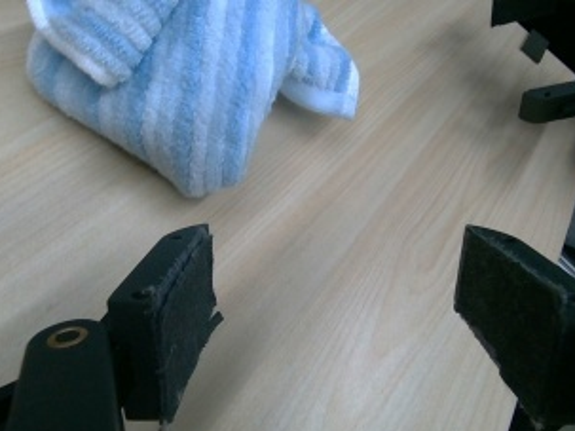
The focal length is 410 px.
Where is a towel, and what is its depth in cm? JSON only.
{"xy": [183, 86], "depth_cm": 14.3}
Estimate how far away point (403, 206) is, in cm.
21.8
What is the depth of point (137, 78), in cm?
14.4
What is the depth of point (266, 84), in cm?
14.6
